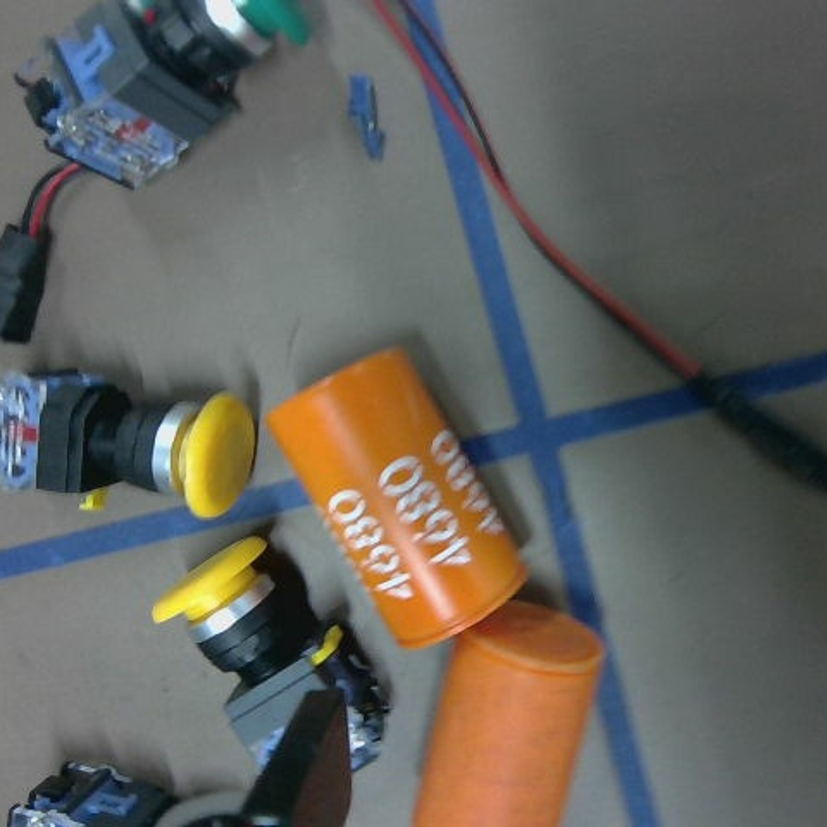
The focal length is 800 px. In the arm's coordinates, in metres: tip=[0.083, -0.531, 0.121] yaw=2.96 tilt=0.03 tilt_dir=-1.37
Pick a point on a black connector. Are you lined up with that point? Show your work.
Black connector: at (4, 279)
Spot straight below the gripper: (567, 560)
Offset right in the picture ≈ -0.175 m
Offset up in the picture ≈ 0.097 m
Picture right, in the arm's axes = (cos(yaw), sin(yaw)) = (cos(2.96), sin(2.96)) = (-0.984, 0.181)
Picture up, in the arm's axes = (-sin(yaw), cos(yaw)) = (-0.181, -0.984)
Move = offset right · picture right + offset up · picture up = -0.175 · (-0.984, 0.181) + 0.097 · (-0.181, -0.984) = (0.155, -0.127) m
Goal = tip + move = (0.083, -0.531) + (0.155, -0.127) = (0.238, -0.658) m
Length of the move = √(0.155² + (-0.127)²) = 0.200 m
Lined up (within 0.02 m)? 0.200 ≥ 0.02, so no
